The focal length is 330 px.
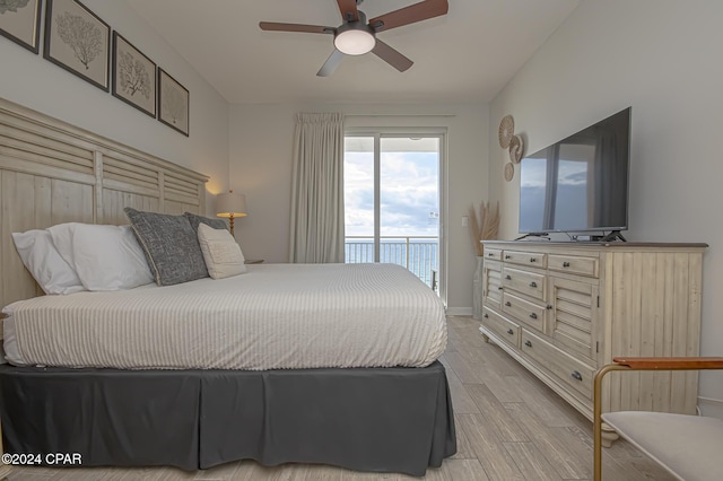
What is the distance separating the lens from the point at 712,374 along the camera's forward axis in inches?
61.5

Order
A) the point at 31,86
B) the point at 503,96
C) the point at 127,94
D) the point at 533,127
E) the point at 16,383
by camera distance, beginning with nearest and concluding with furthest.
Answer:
the point at 16,383 → the point at 31,86 → the point at 127,94 → the point at 533,127 → the point at 503,96

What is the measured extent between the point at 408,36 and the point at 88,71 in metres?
2.39

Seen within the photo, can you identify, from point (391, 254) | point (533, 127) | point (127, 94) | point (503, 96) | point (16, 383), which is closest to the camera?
point (16, 383)

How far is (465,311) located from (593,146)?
9.22ft

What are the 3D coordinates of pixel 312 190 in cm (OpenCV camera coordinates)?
(-63, -65, 425)

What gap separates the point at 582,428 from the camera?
1770 mm

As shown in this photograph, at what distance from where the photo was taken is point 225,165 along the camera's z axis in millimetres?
4191

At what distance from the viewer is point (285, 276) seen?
2217 mm

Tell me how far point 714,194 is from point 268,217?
4049mm

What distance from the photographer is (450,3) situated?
246 cm

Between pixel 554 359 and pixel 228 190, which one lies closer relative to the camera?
pixel 554 359

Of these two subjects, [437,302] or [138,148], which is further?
[138,148]

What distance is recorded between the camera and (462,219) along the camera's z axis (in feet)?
14.4

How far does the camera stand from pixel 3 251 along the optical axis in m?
1.56

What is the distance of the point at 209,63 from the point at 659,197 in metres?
3.86

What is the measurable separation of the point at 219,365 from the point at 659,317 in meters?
2.08

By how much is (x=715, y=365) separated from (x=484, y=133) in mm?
3754

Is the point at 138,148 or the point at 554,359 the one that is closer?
the point at 554,359

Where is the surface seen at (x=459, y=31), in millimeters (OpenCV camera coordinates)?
(831, -1782, 2803)

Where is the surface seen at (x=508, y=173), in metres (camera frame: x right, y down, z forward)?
(1.68, -0.77, 3.75)

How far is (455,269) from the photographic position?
4.39 metres

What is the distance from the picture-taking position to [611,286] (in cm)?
160
